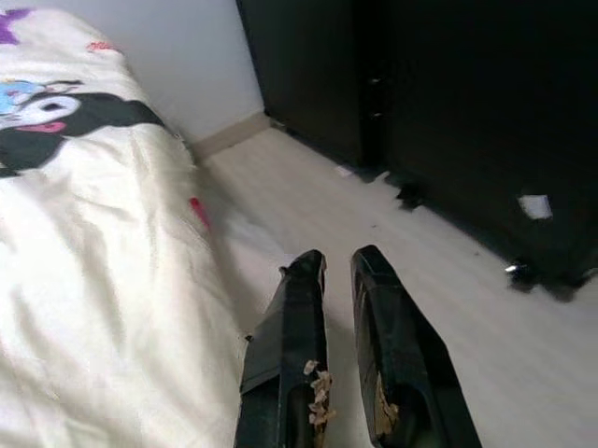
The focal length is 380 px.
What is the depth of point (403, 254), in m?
0.807
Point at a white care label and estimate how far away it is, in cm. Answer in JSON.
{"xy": [534, 204], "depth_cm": 57.9}
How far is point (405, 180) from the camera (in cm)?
84.8
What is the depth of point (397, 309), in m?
0.075
